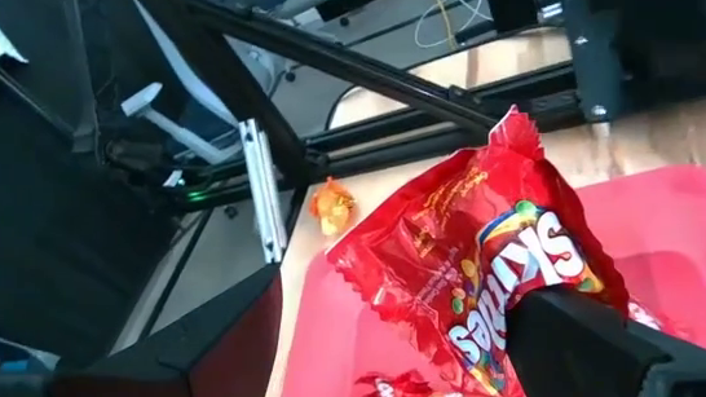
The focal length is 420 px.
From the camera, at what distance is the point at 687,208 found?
0.23 m

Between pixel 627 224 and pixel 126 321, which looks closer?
pixel 627 224

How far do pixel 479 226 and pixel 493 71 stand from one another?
431mm

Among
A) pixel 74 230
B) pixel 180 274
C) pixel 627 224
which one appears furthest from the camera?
pixel 180 274

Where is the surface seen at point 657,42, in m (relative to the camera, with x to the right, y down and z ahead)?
(0.226, -0.116, 0.312)

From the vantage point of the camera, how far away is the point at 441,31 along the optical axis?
7.640 ft

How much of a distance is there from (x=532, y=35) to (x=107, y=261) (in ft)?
6.58

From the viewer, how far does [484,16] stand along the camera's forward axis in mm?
2211

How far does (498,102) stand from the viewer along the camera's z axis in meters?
0.40

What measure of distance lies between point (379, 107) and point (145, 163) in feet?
1.06

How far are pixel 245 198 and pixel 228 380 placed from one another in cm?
50.8

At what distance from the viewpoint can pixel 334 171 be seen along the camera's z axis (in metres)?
0.48

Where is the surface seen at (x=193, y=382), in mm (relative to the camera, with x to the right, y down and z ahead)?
(-23, 26, 58)

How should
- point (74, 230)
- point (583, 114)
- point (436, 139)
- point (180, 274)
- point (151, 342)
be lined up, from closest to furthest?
point (151, 342)
point (583, 114)
point (436, 139)
point (74, 230)
point (180, 274)

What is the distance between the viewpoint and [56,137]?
1.80m

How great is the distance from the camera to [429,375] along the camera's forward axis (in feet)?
0.87

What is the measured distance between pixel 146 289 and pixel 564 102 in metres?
2.12

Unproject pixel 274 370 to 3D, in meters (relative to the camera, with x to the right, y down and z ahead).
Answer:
(-0.066, 0.146, 0.351)

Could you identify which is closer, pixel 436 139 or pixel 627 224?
pixel 627 224

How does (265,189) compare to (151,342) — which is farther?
(265,189)

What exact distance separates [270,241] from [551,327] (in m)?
0.39

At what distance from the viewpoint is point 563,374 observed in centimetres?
7.5

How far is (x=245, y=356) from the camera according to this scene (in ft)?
0.26
